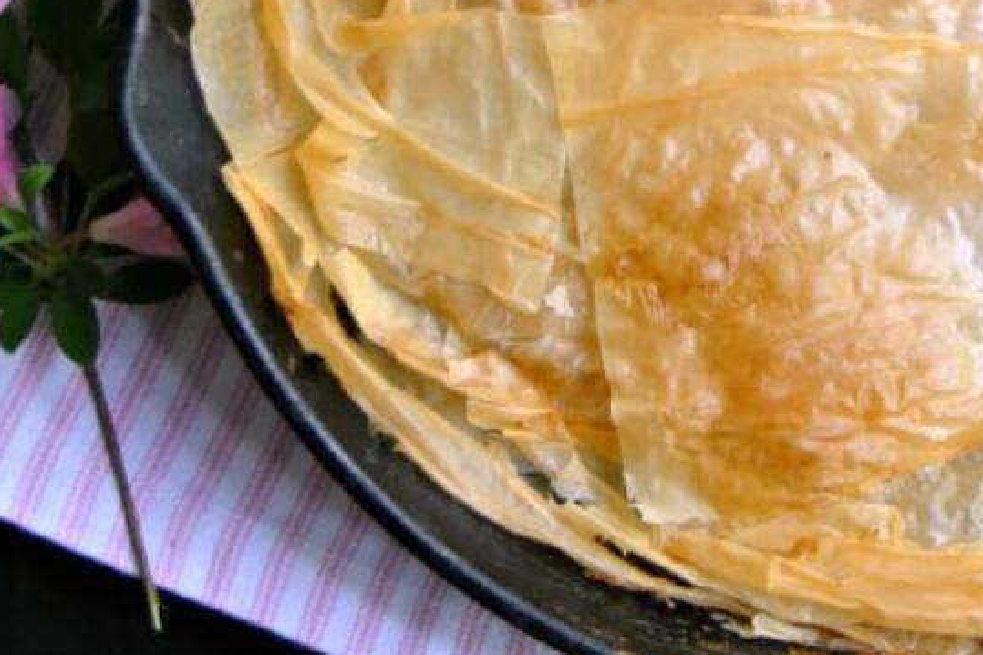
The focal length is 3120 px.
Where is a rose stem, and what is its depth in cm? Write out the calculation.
Location: (124, 495)
Edge pixels: (88, 363), (161, 634)
Apparent size = sqrt((161 - 88)^2 + (634 - 363)^2) = 281 px
Physical size ≈ 5.7 cm
Depth = focal length * physical size / apparent size = 3120 * 5.7 / 281 = 63.3 cm
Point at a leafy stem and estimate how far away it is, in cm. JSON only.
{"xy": [57, 8], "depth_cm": 61.5}
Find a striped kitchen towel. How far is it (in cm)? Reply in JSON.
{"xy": [175, 358], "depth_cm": 63.9}
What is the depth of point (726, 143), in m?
0.563
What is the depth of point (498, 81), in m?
0.569
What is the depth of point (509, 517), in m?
0.584
